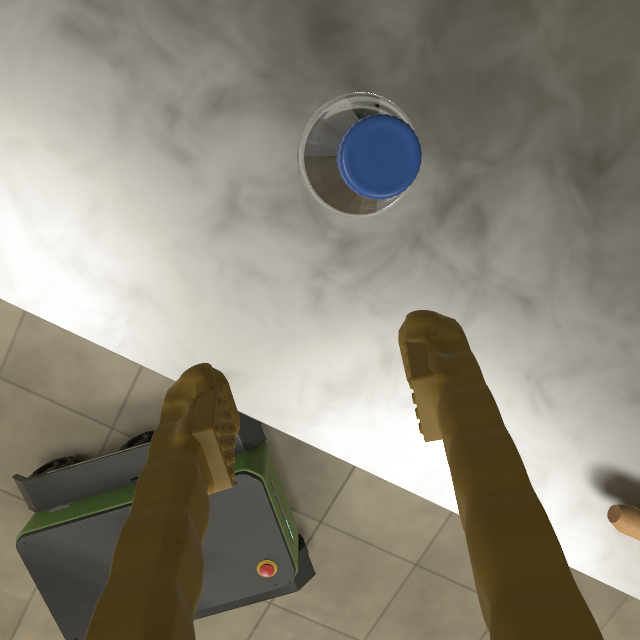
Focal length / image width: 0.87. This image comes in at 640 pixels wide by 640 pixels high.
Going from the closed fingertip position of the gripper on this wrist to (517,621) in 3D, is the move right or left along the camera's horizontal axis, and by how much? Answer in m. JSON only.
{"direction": "right", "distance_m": 0.024}

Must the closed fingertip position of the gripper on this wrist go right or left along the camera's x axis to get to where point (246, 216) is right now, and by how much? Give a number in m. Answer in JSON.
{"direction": "left", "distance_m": 0.057}

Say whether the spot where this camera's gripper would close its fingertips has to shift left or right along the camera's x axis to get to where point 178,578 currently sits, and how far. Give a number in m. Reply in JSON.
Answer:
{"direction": "left", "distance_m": 0.023}

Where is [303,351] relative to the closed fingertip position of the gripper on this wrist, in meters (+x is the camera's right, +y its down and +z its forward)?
(-0.013, 0.009, 0.306)

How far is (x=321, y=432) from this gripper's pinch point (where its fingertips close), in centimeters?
33.8

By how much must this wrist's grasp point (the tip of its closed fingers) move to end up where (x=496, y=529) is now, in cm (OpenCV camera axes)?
(2.6, 1.3, -9.1)

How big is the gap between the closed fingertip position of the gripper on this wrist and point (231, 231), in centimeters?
29.9

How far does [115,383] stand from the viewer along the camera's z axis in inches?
56.07

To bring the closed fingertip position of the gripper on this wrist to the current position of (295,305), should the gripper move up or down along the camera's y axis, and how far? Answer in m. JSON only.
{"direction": "up", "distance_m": 0.030}

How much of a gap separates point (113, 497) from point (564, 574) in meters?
1.382

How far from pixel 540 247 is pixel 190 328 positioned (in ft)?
0.967

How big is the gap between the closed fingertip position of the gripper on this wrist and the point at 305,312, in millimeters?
298

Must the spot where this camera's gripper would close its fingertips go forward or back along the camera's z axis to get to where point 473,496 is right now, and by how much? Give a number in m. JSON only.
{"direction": "back", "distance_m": 0.081}

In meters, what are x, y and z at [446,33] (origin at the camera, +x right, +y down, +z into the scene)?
(0.092, -0.209, 0.412)

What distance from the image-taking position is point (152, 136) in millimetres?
428

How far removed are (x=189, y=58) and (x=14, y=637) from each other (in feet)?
6.023

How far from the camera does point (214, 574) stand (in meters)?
1.306

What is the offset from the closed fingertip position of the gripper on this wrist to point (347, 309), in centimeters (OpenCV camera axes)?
(2.4, -2.6, 29.6)

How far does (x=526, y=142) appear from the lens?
0.434 meters

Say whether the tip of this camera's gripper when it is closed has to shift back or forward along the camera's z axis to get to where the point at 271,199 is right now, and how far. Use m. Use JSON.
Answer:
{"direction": "forward", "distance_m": 0.270}
